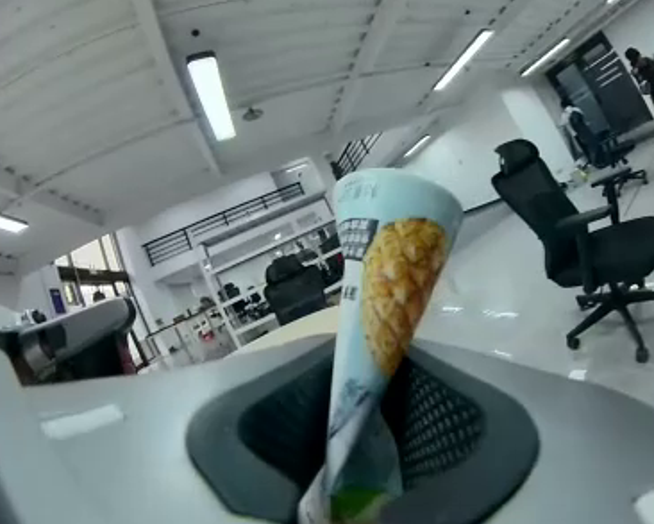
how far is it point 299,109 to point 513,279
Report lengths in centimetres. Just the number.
324.8
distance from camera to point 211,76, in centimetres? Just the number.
158.7
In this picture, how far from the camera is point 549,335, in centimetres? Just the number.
129.2
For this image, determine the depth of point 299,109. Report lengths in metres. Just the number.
3.194
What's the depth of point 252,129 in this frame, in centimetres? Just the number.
321.4
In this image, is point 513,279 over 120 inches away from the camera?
No
